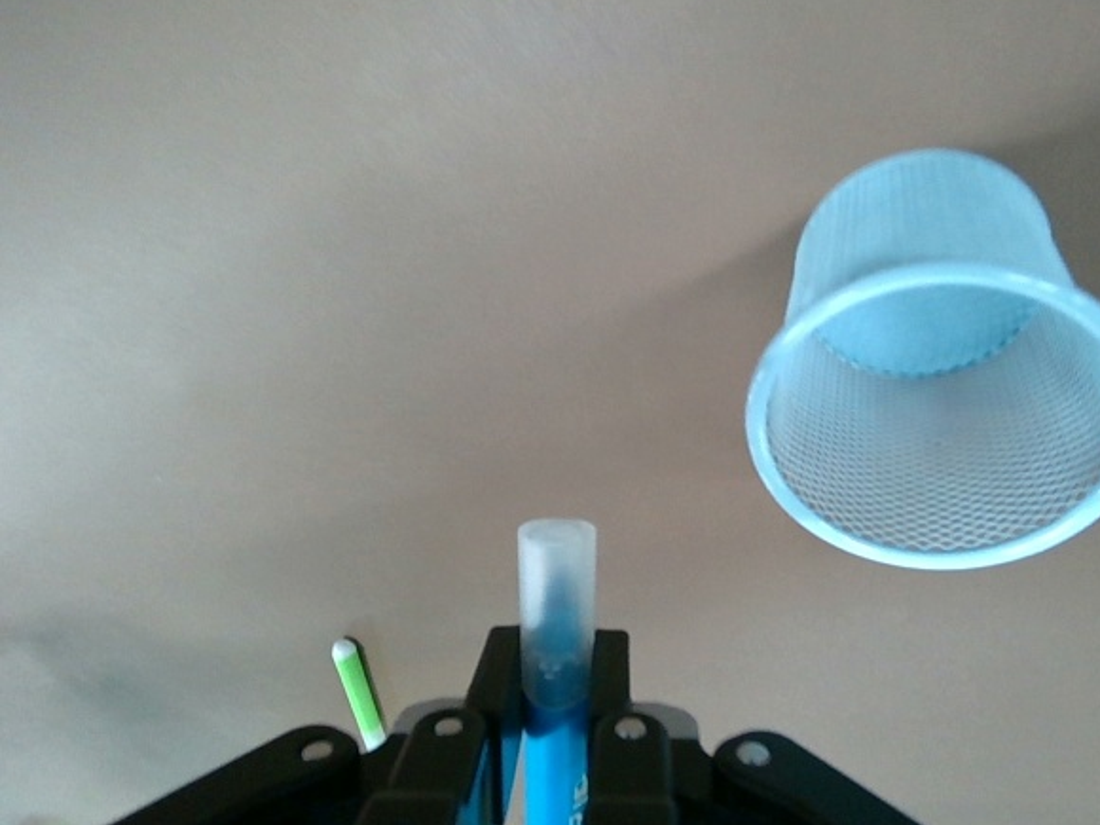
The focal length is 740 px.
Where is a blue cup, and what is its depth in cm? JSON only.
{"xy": [951, 408], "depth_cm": 25.0}
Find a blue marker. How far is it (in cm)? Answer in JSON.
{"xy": [554, 547], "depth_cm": 13.5}
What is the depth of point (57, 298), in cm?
38.7
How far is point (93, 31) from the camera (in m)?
0.29
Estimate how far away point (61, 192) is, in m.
0.34
